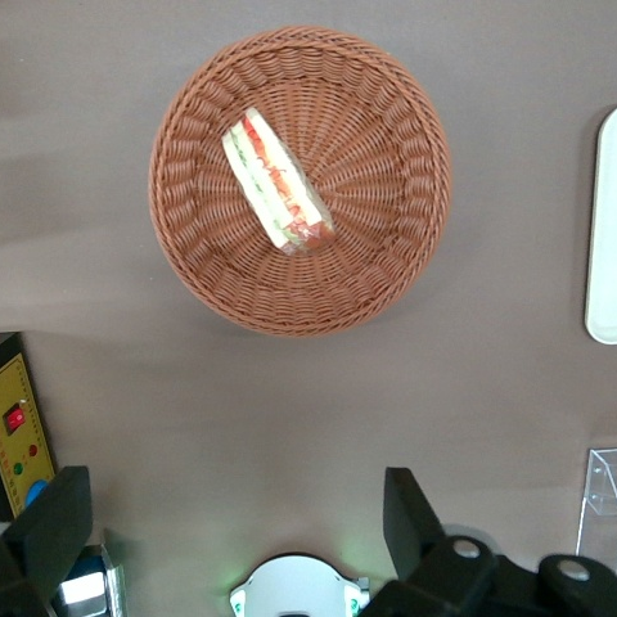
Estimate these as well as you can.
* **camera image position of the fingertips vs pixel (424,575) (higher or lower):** Higher
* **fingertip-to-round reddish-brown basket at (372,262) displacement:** Right 12 cm / up 5 cm / forward 39 cm
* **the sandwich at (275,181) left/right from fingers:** Right 1 cm
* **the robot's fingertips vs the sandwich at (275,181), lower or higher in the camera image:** Lower
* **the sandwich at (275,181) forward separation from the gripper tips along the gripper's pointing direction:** 30 cm
